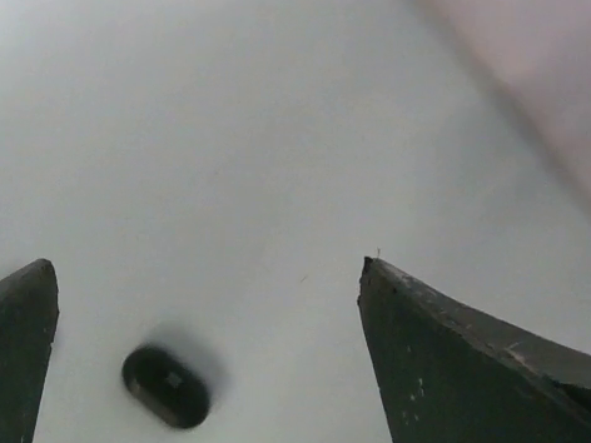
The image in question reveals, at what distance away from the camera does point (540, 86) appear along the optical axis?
46.4 centimetres

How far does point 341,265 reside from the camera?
0.422 m

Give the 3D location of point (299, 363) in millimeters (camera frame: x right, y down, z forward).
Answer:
(2, 103, 397)

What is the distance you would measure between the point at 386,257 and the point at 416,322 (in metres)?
0.322

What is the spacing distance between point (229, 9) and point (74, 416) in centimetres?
33.9

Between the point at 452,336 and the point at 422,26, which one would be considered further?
the point at 422,26

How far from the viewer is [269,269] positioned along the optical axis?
0.407 metres

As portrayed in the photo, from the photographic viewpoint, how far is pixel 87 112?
0.395 metres

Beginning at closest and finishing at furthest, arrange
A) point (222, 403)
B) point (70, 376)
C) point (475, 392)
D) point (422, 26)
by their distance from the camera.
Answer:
1. point (475, 392)
2. point (70, 376)
3. point (222, 403)
4. point (422, 26)

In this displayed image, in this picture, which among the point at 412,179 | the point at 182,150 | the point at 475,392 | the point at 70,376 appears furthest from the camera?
the point at 412,179

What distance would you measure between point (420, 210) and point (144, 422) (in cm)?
26.3

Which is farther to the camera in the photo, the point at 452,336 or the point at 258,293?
the point at 258,293

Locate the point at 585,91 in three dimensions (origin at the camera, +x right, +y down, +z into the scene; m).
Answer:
(0.213, -0.097, 0.436)

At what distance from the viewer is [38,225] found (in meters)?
0.368

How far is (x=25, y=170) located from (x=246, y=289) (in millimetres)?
186

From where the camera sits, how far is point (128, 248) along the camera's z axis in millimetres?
382

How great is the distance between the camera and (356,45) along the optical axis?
1.535 ft

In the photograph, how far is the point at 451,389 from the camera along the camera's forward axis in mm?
99

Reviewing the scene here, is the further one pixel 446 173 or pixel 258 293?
pixel 446 173

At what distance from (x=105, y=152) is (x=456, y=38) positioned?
1.050 ft

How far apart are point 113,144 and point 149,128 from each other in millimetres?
31

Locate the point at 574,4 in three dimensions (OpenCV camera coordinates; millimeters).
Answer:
(191, -151, 403)

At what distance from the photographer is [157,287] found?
15.03 inches
